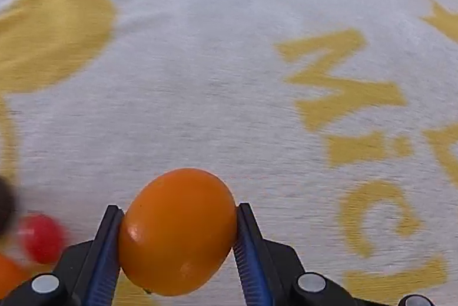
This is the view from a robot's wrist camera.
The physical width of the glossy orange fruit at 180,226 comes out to 3 cm.
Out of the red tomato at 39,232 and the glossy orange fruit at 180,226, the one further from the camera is the red tomato.
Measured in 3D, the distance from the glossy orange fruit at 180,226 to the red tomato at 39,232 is 11 cm.
